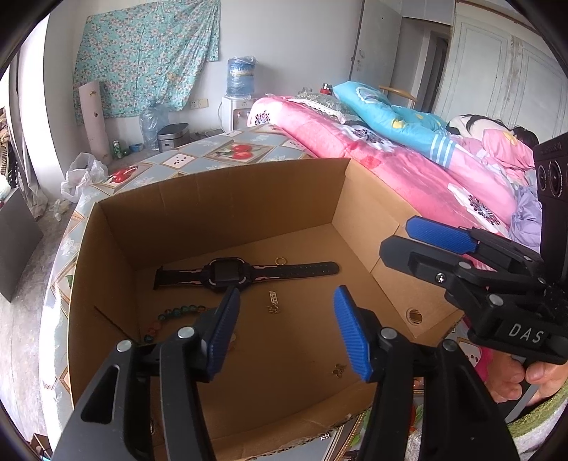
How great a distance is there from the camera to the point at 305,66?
168.5cm

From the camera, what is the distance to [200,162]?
43.5 centimetres

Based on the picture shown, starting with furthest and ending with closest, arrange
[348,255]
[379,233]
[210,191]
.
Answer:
[348,255]
[379,233]
[210,191]

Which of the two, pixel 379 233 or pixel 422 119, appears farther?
pixel 422 119

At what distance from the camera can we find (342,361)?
189 mm

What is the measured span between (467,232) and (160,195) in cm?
26.8

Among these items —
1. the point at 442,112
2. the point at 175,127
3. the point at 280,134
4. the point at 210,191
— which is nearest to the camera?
the point at 210,191

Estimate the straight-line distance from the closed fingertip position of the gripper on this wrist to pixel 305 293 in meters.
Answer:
0.117

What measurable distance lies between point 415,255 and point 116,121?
220.8cm

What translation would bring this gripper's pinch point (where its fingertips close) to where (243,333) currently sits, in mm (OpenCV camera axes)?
(-40, 59, 71)

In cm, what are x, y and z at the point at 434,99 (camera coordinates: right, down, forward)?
(197.8, -184.5, 191.1)

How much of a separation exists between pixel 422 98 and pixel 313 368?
3.481 metres

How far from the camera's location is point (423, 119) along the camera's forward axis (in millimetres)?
871

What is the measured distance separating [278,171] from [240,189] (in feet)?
0.152

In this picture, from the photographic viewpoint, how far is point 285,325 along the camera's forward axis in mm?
212

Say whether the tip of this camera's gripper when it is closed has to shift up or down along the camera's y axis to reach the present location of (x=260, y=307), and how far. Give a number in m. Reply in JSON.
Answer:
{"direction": "down", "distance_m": 0.038}

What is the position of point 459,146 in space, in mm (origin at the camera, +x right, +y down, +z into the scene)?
(558, -294, 477)

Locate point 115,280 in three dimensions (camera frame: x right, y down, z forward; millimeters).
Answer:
(-162, 40, 160)

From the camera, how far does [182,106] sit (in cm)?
152.5

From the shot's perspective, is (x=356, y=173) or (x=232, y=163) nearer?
(x=356, y=173)

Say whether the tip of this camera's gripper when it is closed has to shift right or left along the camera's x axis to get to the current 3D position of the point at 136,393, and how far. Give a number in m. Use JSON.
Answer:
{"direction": "left", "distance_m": 0.051}

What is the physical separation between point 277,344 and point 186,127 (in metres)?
1.773

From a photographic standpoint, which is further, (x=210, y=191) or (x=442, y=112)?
(x=442, y=112)

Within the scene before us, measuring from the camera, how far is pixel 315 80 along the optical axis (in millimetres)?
1833

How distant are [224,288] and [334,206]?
190 millimetres

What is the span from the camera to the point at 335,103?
25.99 inches

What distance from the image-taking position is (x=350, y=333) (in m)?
0.086
